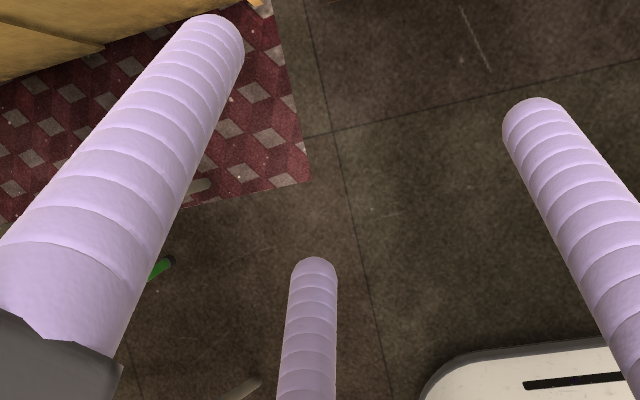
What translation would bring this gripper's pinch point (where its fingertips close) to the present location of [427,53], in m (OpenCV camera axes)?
(0.177, -0.241, 0.652)

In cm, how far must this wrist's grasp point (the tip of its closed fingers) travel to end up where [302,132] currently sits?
72.4

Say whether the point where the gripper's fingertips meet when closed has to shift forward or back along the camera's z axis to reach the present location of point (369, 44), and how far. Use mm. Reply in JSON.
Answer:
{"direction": "forward", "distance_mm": 667}

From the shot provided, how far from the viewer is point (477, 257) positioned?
83.0 cm

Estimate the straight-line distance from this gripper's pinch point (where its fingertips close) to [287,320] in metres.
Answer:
0.057

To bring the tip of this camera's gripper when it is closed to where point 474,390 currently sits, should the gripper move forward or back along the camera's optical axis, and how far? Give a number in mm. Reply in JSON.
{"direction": "forward", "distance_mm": 555}

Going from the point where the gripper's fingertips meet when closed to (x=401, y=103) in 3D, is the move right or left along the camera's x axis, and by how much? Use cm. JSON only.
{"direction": "right", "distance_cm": 13.6}

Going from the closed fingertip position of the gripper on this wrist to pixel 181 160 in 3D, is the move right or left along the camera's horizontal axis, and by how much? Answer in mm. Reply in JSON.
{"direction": "left", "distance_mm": 32}

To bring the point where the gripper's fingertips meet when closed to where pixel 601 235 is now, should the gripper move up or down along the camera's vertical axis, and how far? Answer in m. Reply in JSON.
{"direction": "down", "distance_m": 0.021}

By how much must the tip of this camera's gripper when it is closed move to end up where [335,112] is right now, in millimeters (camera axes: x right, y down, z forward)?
(19, -147, 697)

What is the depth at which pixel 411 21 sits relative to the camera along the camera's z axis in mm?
788

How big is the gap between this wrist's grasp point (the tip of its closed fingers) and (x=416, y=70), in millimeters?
711

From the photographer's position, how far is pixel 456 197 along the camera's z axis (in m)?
0.820

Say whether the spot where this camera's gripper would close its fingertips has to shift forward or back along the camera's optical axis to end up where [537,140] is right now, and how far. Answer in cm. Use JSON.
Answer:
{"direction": "back", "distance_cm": 3.3}

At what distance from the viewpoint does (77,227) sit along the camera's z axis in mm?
50

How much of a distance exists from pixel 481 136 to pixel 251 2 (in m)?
0.470

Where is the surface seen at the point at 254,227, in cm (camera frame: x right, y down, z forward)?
(-13.0, 5.5, 90.1)

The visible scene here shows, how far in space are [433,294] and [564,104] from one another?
0.402 metres

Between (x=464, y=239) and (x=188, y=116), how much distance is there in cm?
81.0

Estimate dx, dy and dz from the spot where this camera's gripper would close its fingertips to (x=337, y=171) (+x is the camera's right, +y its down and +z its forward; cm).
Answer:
(2.3, -3.9, 71.3)
